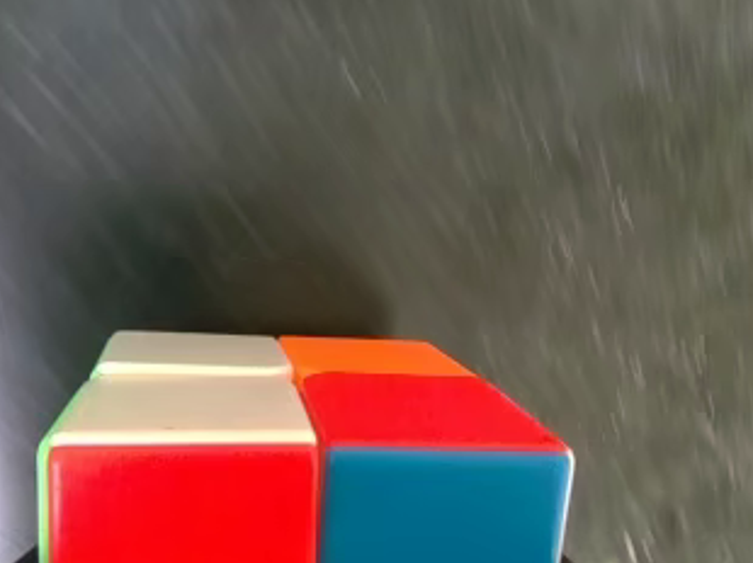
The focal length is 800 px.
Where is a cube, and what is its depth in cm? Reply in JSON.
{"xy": [448, 471], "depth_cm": 7.5}
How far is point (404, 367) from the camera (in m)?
0.109
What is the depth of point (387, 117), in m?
0.139
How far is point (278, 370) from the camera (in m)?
0.102
